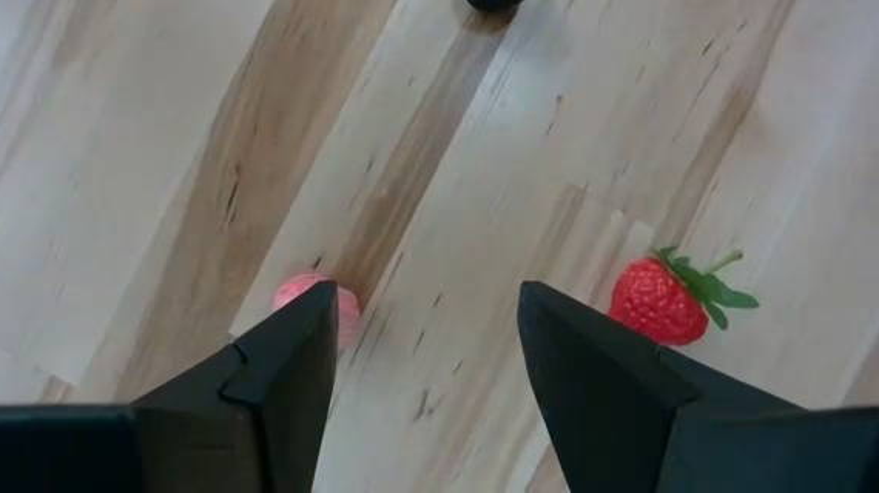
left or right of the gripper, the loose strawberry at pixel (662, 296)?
Measured against the claw, the loose strawberry at pixel (662, 296) lies right.

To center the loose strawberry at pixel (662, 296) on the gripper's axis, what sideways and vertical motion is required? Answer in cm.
Aligning the claw with the loose strawberry at pixel (662, 296) in the gripper's own frame takes 8.1 cm to the right and 2.6 cm down.

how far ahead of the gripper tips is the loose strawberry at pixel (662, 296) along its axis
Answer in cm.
For the fingertips to be even with the loose strawberry at pixel (662, 296), the arm must advance 5.3 cm.

